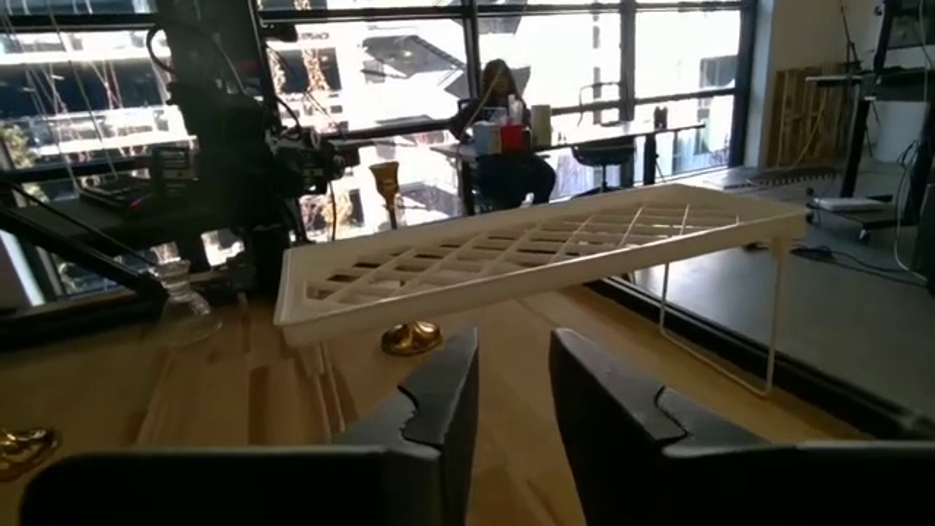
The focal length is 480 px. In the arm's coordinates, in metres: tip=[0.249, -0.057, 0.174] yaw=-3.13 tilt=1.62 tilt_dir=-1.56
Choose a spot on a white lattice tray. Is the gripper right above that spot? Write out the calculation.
White lattice tray: at (417, 272)
Going straight down, the gripper lands: below the image
Error right in the image ≈ -0.054 m
Error up in the image ≈ 0.187 m
Image right, in the arm's axes = (cos(yaw), sin(yaw)) = (cos(-3.13), sin(-3.13)) = (-1.000, -0.012)
Image up, in the arm's axes = (-sin(yaw), cos(yaw)) = (0.012, -1.000)
Move = error right * image right + error up * image up = -0.054 * (-1.000, -0.012) + 0.187 * (0.012, -1.000) = (0.056, -0.186) m
New position = tip + move = (0.249, -0.057) + (0.056, -0.186) = (0.305, -0.243) m
Distance to move = sqrt(0.056^2 + (-0.186)^2) = 0.194 m
Lined up (within 0.02 m)? 0.194 >= 0.02, so no
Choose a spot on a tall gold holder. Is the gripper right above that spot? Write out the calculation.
Tall gold holder: at (411, 338)
Going straight down, the gripper lands: below the image
Error right in the image ≈ -0.103 m
Error up in the image ≈ 0.364 m
Image right, in the arm's axes = (cos(yaw), sin(yaw)) = (cos(-3.13), sin(-3.13)) = (-1.000, -0.012)
Image up, in the arm's axes = (-sin(yaw), cos(yaw)) = (0.012, -1.000)
Move = error right * image right + error up * image up = -0.103 * (-1.000, -0.012) + 0.364 * (0.012, -1.000) = (0.107, -0.363) m
New position = tip + move = (0.249, -0.057) + (0.107, -0.363) = (0.356, -0.420) m
Distance to move = sqrt(0.107^2 + (-0.363)^2) = 0.378 m
Lined up (within 0.02 m)? 0.378 >= 0.02, so no
